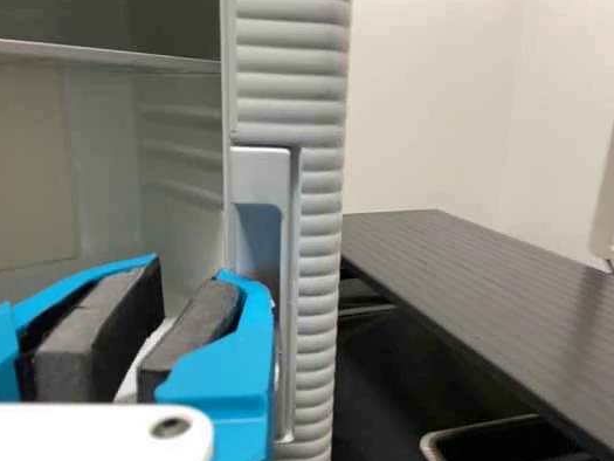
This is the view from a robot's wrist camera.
[INFO] depth separation the point at (437, 359) to the point at (372, 315): 9 cm
[INFO] depth to the black tray at (437, 453): 41 cm
[INFO] spatial distance the black tray at (437, 453) to the point at (372, 315): 25 cm
[INFO] 3D distance between the point at (437, 359) and the point at (357, 317): 12 cm
